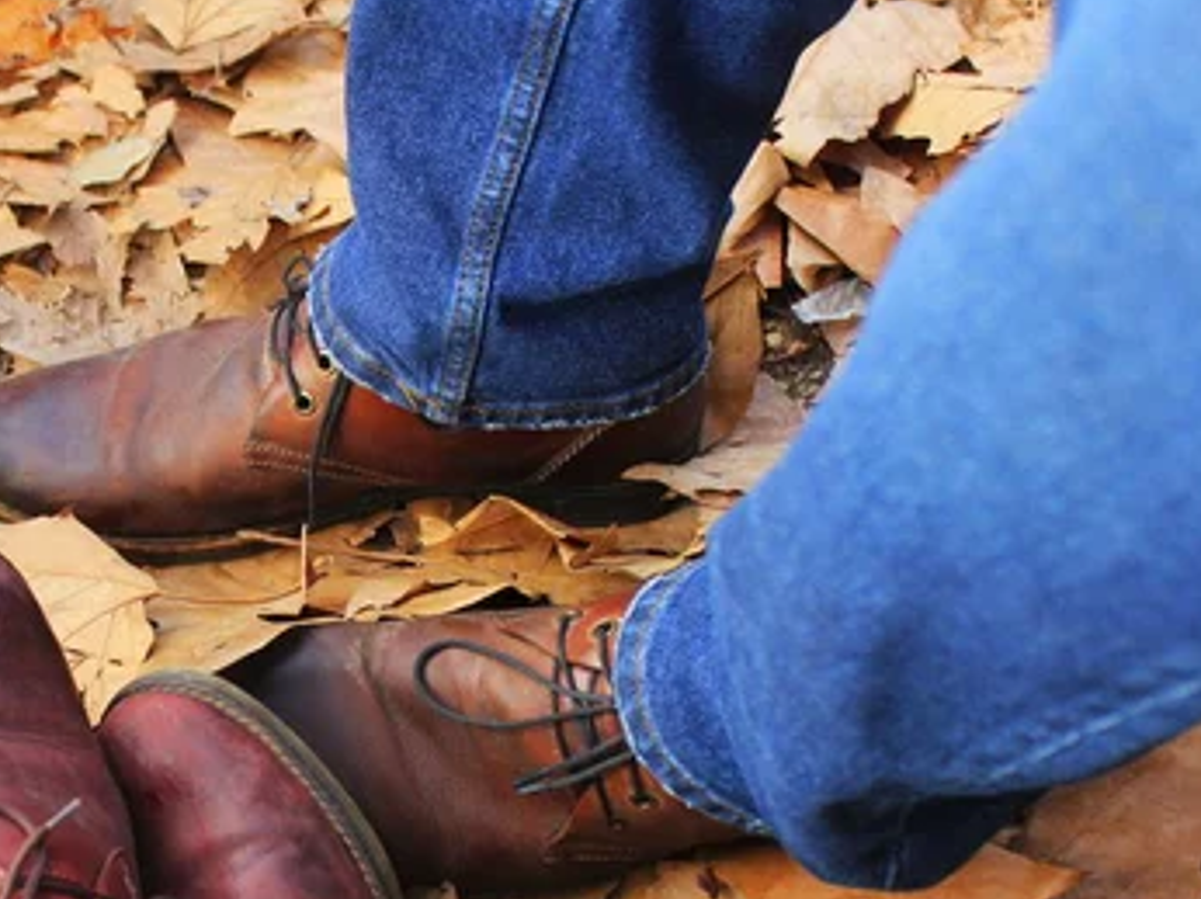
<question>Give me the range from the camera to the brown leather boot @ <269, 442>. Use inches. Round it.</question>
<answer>37 in.</answer>
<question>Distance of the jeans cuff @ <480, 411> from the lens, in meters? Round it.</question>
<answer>0.86 m.</answer>
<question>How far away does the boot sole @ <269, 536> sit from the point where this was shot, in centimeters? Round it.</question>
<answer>97 cm.</answer>
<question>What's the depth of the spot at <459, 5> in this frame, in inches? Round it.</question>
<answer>29 in.</answer>
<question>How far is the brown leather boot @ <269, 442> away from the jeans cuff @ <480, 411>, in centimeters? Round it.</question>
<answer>11 cm.</answer>
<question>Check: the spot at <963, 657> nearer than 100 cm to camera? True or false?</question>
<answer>True.</answer>
